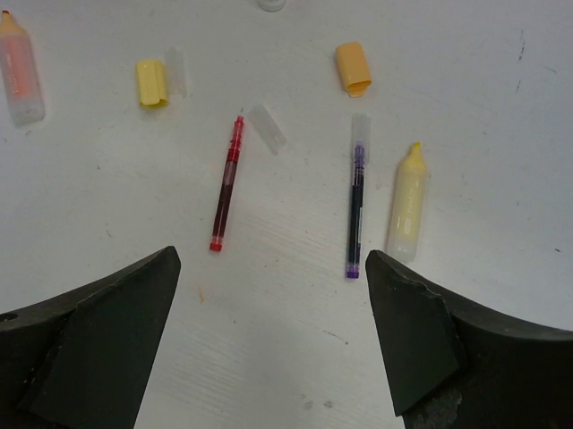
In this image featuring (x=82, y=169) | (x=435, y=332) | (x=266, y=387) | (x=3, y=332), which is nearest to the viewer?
(x=3, y=332)

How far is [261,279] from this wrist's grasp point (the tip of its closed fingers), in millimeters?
136

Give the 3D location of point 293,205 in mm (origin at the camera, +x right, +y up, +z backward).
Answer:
(5, 12, -293)

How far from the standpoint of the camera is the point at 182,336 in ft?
0.89

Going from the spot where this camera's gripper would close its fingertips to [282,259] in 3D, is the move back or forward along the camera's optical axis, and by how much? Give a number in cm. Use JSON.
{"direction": "forward", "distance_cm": 13.5}

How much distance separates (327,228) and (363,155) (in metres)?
0.07

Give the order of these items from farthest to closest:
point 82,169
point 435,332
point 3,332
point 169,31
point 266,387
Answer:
point 169,31, point 82,169, point 266,387, point 435,332, point 3,332

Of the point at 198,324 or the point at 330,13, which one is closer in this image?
the point at 198,324

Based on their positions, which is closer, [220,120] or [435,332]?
[435,332]

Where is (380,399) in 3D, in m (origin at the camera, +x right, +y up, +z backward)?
(0.073, -0.140, -0.271)

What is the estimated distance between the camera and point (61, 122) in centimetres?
29.4

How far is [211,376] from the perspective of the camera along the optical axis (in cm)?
26.6

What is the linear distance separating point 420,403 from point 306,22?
0.33 metres

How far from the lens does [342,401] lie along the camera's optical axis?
0.881 ft

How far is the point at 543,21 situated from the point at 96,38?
1.380 feet

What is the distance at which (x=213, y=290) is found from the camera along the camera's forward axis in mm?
278

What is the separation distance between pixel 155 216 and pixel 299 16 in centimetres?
22.5

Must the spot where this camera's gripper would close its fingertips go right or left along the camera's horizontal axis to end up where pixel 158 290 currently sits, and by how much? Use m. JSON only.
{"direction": "left", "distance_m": 0.041}

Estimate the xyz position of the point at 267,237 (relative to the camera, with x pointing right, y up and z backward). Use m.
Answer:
(-0.016, -0.014, -0.287)

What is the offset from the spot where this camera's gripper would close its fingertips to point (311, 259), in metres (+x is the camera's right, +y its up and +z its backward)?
(0.026, -0.016, -0.137)

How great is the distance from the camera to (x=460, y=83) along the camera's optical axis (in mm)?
321

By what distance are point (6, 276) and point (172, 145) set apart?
16.4 centimetres

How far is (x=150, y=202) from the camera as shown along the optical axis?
0.29 metres

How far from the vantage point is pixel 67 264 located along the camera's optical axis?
275 mm

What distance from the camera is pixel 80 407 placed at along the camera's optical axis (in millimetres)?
81

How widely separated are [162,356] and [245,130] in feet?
0.64
